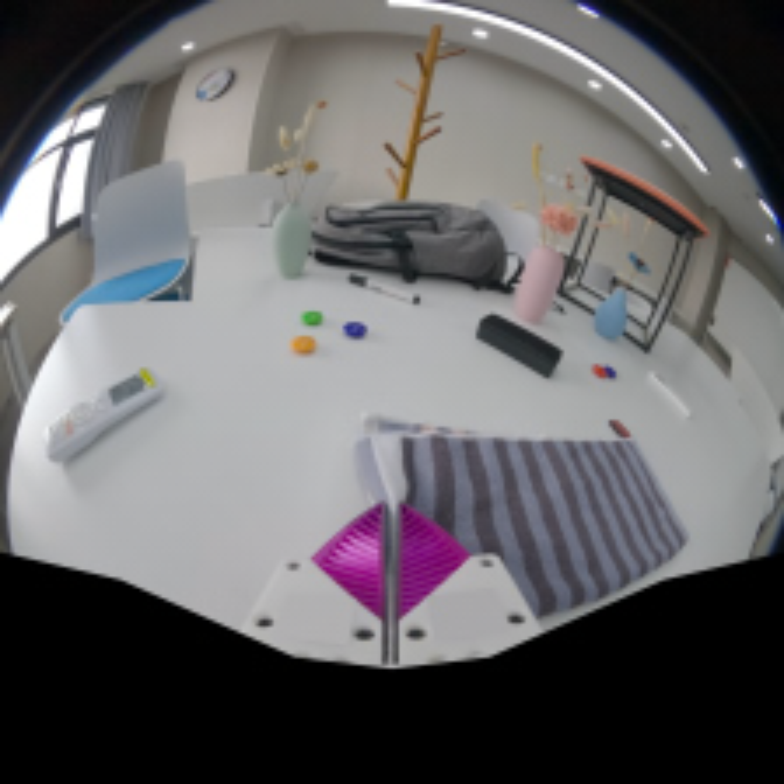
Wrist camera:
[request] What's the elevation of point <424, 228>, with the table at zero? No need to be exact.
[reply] It's 11cm up.
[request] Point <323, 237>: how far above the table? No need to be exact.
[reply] Its height is 6cm.
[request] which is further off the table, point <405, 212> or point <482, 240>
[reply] Point <405, 212> is higher.
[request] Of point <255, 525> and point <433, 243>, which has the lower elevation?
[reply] Point <255, 525> is lower.
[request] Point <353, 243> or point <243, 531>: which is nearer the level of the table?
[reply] It's point <243, 531>.
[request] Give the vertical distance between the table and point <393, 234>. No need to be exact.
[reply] It's 9cm up.
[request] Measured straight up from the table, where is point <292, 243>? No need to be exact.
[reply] Its height is 7cm.
